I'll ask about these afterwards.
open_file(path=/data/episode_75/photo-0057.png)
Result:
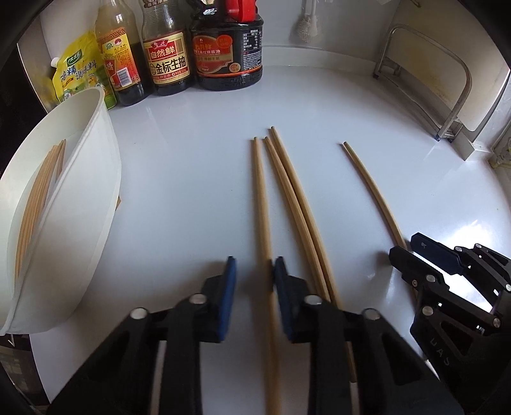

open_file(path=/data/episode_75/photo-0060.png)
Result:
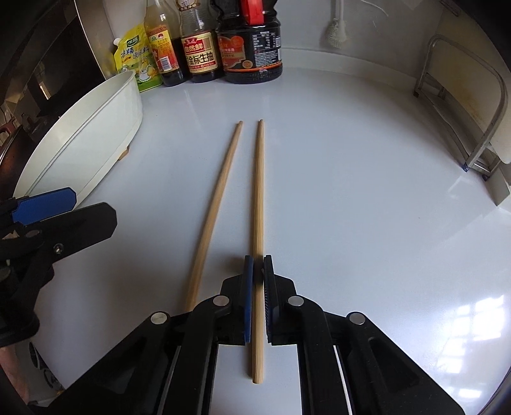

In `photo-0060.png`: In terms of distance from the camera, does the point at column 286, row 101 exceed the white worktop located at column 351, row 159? yes
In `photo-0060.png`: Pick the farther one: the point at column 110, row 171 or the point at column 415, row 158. Comparing how far the point at column 110, row 171 and the point at column 415, row 158 are from the camera, the farther is the point at column 110, row 171.
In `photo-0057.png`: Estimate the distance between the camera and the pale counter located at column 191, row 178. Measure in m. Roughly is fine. Judging by eye, the pale counter located at column 191, row 178 is 0.16 m from the camera.
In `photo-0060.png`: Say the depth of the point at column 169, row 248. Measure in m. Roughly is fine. Relative to the camera, the point at column 169, row 248 sits at a depth of 0.14 m.
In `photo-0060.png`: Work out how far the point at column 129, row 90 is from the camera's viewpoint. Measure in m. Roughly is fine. From where the picture was taken, the point at column 129, row 90 is about 0.17 m away.
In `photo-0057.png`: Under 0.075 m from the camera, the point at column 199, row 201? no
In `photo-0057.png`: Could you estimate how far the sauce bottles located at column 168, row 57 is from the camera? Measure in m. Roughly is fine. The depth at the sauce bottles located at column 168, row 57 is 0.18 m.
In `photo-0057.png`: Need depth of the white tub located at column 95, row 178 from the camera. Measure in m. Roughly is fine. The white tub located at column 95, row 178 has a depth from the camera of 0.10 m.
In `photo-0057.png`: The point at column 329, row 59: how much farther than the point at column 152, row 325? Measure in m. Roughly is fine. How much farther the point at column 329, row 59 is than the point at column 152, row 325 from the camera: 0.22 m.
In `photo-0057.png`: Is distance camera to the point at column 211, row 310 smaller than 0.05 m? no
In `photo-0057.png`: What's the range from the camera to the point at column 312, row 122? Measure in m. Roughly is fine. Seen from the camera, the point at column 312, row 122 lies at a depth of 0.20 m.
